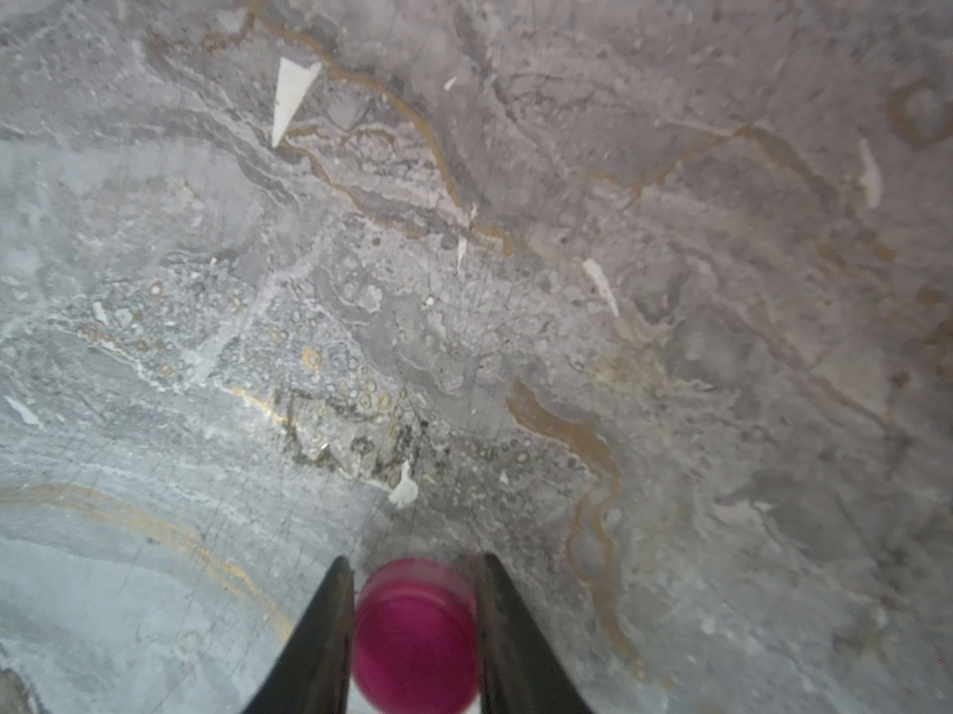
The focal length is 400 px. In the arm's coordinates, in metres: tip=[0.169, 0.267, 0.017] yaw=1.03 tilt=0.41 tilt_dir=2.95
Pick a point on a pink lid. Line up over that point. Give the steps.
Pink lid: pixel (416, 630)
Spot straight below the gripper: (421, 579)
Gap right in the image ≈ 0.000 m
Gap up in the image ≈ -0.006 m
Image right, in the arm's axes = (cos(yaw), sin(yaw)) = (cos(1.03), sin(1.03)) = (0.515, 0.857)
Image up, in the arm's axes = (-sin(yaw), cos(yaw)) = (-0.857, 0.515)
Move = gap right * image right + gap up * image up = 0.000 * (0.515, 0.857) + (-0.006) * (-0.857, 0.515) = (0.005, -0.003) m
Goal = tip + move = (0.169, 0.267) + (0.005, -0.003) = (0.174, 0.264) m
Length of the move = sqrt(0.005^2 + (-0.003)^2) = 0.006 m
Lined up before moving (within 0.02 m)? 0.006 < 0.02, so yes
